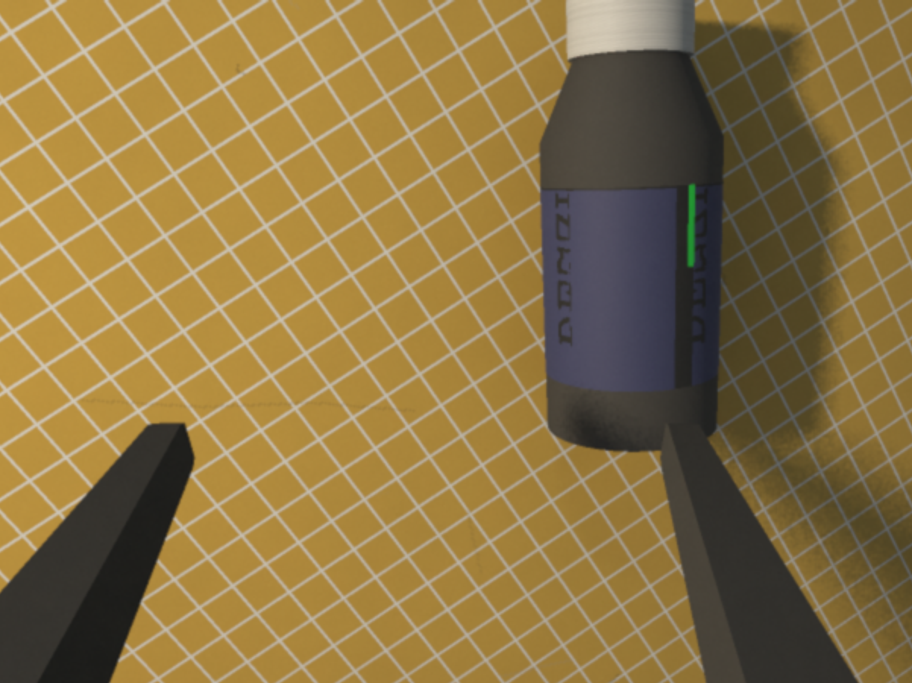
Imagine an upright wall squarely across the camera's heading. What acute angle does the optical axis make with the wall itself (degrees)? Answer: 14
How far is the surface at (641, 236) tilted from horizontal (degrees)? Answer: 13
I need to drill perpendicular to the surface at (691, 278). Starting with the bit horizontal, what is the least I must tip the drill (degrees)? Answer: 70
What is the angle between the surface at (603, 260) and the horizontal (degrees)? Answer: 35
